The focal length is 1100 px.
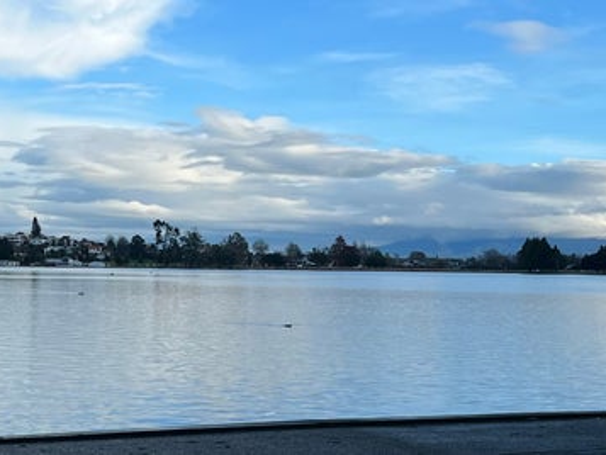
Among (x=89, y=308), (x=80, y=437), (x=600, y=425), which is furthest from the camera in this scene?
(x=89, y=308)

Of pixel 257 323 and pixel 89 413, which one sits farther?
pixel 257 323

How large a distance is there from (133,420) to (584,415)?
280 inches

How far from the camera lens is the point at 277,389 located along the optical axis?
2074cm

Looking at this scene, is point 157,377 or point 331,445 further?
point 157,377

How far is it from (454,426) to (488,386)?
11848mm

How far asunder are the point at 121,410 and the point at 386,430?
777 centimetres

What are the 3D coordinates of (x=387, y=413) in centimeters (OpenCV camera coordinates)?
(136, 298, 1779)

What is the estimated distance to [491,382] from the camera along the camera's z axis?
75.8 feet

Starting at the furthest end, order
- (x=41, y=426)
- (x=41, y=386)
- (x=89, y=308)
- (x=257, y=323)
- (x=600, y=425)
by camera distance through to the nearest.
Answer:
(x=89, y=308)
(x=257, y=323)
(x=41, y=386)
(x=41, y=426)
(x=600, y=425)

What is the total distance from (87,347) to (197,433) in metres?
19.4

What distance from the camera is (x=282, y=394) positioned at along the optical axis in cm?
2001

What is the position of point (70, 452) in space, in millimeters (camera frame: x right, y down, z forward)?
(-1867, 1806, 8788)

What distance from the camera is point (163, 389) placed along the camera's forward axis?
20011 mm

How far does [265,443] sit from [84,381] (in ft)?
39.7

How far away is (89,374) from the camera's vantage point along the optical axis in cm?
2218

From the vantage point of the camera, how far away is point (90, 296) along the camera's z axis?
2626 inches

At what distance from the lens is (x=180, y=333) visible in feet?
114

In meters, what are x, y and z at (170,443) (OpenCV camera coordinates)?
(-1.13, 1.85, 9.39)

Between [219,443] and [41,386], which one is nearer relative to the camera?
[219,443]

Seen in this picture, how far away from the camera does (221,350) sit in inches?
1126

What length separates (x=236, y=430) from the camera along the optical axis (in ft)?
33.6

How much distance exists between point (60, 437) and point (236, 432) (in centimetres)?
166
